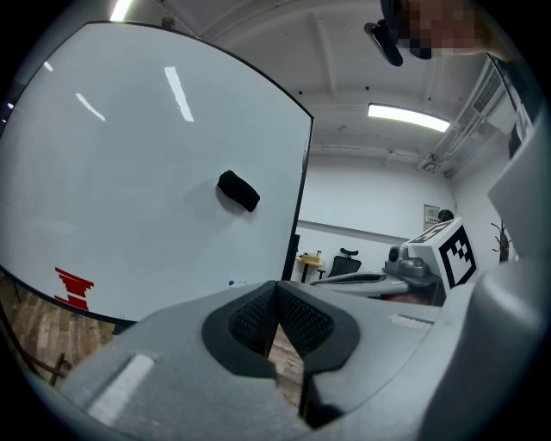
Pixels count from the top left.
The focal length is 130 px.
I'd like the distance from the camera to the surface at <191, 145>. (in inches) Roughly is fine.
10in

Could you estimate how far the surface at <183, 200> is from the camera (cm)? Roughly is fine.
27cm

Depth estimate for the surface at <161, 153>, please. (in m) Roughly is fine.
0.22m

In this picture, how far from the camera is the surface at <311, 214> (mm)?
2886mm

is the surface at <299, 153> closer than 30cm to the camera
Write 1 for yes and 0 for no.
0

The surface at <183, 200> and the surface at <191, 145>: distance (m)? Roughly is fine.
0.14m

